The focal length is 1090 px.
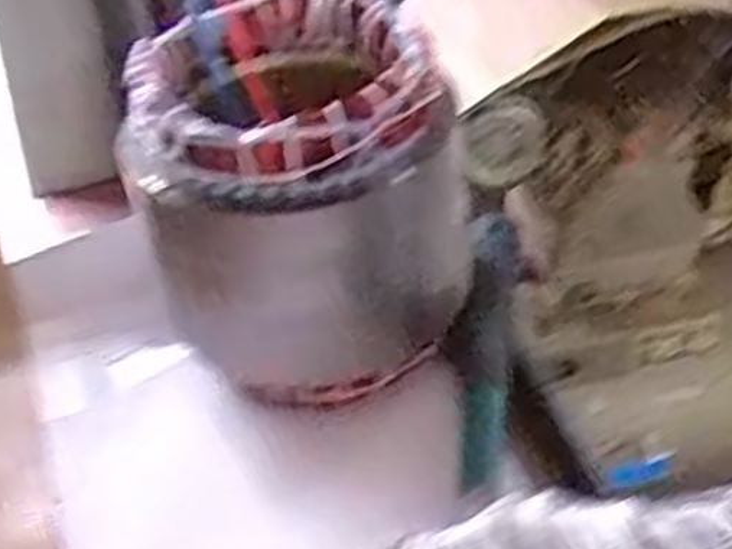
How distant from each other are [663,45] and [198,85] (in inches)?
23.34

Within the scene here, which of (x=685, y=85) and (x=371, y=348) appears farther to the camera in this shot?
(x=685, y=85)

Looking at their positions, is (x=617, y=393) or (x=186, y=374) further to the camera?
(x=617, y=393)

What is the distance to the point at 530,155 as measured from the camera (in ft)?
3.247

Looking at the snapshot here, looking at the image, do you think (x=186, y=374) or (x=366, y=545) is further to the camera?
(x=186, y=374)

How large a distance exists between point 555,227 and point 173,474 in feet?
2.095

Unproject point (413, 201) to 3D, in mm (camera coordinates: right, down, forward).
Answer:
(21, -32, 482)

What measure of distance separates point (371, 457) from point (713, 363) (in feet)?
2.457

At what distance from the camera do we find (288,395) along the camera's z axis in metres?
0.520

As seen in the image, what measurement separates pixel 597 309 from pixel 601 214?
10.5 centimetres

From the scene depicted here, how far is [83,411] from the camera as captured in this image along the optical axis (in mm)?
542

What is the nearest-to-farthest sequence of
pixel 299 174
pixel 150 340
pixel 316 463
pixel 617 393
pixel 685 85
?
1. pixel 299 174
2. pixel 316 463
3. pixel 150 340
4. pixel 685 85
5. pixel 617 393

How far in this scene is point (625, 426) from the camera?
115.3 centimetres

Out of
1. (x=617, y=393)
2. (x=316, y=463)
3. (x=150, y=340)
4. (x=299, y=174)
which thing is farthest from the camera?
(x=617, y=393)

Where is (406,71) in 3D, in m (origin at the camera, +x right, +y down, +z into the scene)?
(0.017, -0.087, 0.470)

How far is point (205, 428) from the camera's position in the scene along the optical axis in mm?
520

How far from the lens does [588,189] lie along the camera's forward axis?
1.052m

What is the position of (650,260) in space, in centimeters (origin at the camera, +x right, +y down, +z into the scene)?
(29.3, -1.4, 111.6)

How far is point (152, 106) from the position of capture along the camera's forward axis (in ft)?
1.516

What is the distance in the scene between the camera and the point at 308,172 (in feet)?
1.471

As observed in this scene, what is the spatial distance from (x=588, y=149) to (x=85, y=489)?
0.660 metres

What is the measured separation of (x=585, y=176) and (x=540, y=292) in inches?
4.98

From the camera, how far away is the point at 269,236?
459mm
